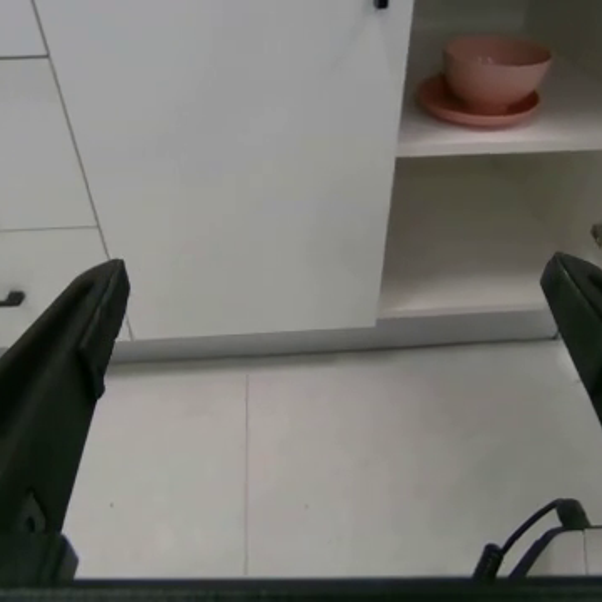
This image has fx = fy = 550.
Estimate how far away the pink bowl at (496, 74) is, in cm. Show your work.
True size ≈ 13.0 cm
Endpoints: (445, 74), (545, 74)
Size in pixels = 545 − 445 = 100 px
Depth = focal length × true size / size in pixels = 550 × 13.0 / 100 = 71.5 cm
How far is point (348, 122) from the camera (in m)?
0.657
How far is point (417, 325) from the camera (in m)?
0.959
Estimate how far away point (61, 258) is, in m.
0.750
